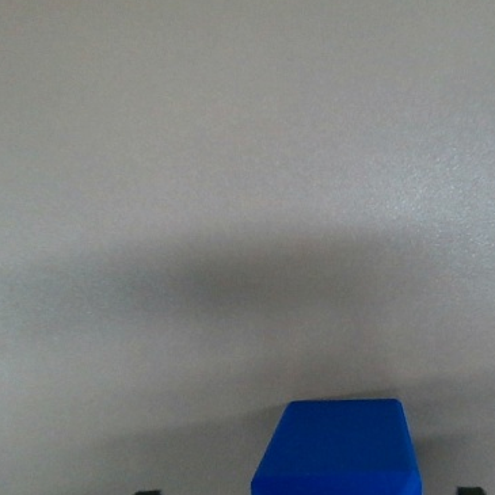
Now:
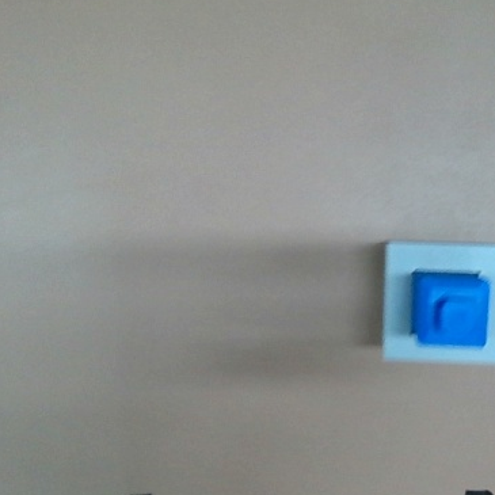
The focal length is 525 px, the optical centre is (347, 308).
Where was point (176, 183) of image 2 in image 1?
[129, 334]
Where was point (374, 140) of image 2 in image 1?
out of view
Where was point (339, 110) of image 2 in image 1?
[472, 93]
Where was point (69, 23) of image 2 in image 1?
out of view
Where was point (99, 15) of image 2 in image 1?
out of view
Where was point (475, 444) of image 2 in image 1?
out of view
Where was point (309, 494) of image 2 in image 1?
out of view
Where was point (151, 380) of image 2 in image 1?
out of view
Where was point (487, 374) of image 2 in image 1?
out of view
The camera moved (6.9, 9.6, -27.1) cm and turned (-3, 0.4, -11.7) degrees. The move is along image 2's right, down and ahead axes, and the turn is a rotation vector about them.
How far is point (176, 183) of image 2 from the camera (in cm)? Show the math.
In image 1: (129, 334)
Lens distortion: small
With the camera's turn undone = (129, 334) rotated by (3, -0.4, 11.7) degrees = (127, 261)
Shift in y = 261 − 183 = 78 px
Pixels from centre = 261 − 308 = -47 px
Depth = (focal length × move down − pixels from centre × move ahead) / shift = (525 × 9.6 − (-47) × (-27.1)) / 78 = (5040 − 1273.7) / 78 = 3766.3 / 78 = 48.3 cm
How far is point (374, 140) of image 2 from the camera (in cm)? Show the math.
In image 1: out of view, so can't triangulate
Depth ≈ 46.4 cm
